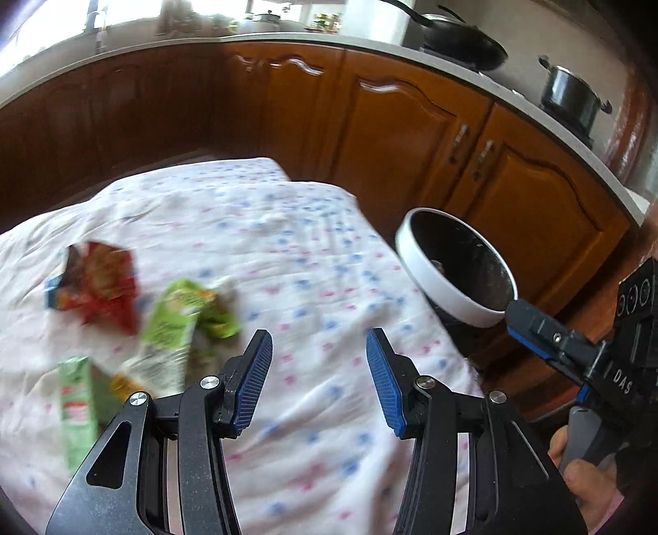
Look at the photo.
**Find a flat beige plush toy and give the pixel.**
I can't see the flat beige plush toy here.

**Where in the image can you see a green wrapper?**
(181, 325)

**Say which is more distant from the camera: the cloth-covered desk at (296, 255) or pixel (328, 441). Reply in plain English.**
The cloth-covered desk at (296, 255), it's more distant.

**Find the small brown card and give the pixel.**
The camera can't see the small brown card from here.

**Which one is closer up, pixel (265, 233) or pixel (366, 80)? Reply in plain English.**
That's pixel (265, 233).

